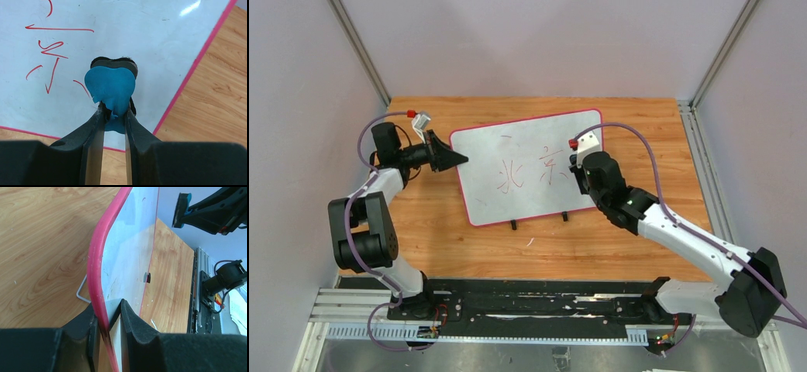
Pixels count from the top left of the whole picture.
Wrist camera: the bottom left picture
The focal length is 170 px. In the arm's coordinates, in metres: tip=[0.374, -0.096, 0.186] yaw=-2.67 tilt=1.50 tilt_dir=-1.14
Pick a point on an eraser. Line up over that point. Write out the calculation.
Eraser: pixel (181, 210)
Spot straight below the gripper: (110, 301)
Gap right in the image ≈ 0.151 m
Gap up in the image ≈ 0.247 m
Image right, in the arm's axes = (cos(yaw), sin(yaw)) = (cos(-2.67), sin(-2.67)) = (-0.891, -0.454)
Image up, in the arm's axes = (-sin(yaw), cos(yaw)) = (0.454, -0.891)
Move = gap right × image right + gap up × image up = 0.151 × (-0.891, -0.454) + 0.247 × (0.454, -0.891) = (-0.022, -0.289) m
Goal = tip + move = (0.374, -0.096) + (-0.022, -0.289) = (0.352, -0.385) m
Distance to move = √((-0.022)² + (-0.289)²) = 0.290 m
Already lined up (within 0.02 m)? 0.290 ≥ 0.02, so no
